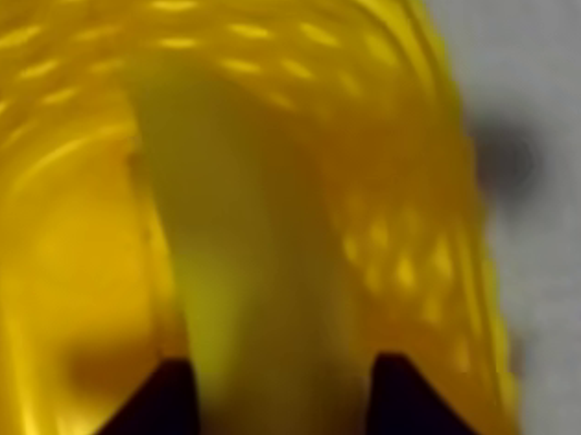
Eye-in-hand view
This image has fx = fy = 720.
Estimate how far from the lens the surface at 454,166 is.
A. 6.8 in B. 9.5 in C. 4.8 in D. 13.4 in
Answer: A
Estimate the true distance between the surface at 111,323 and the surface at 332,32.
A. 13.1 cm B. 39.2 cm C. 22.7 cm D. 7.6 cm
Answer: A
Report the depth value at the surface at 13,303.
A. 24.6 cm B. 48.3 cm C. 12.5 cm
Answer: A
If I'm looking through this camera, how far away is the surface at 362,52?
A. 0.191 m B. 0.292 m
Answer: A
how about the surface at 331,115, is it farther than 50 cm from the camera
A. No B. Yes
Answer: A
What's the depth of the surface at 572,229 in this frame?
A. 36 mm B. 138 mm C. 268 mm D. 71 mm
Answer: C
